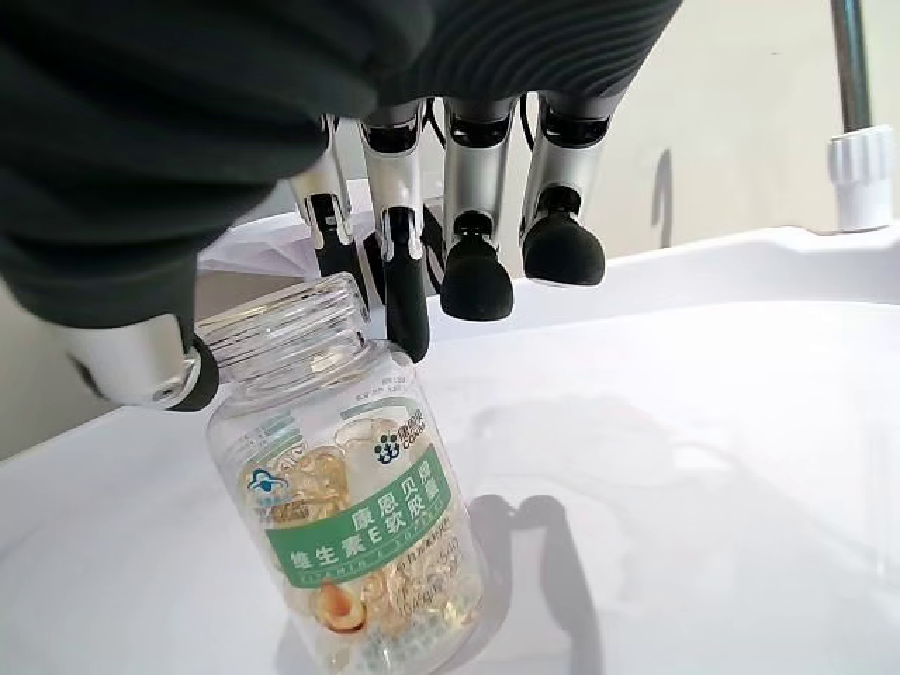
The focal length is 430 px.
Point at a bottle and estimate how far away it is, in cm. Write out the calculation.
Location: (329, 457)
Opposite edges: (247, 521), (442, 449)
Apparent size = sqrt((442 - 247)**2 + (521 - 449)**2) = 208 px
Actual size ~ 4.1 cm
Depth = focal length * actual size / apparent size = 430 * 4.1 / 208 = 8.5 cm
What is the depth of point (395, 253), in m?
0.106
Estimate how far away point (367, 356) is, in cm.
8.9
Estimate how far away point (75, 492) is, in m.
0.298
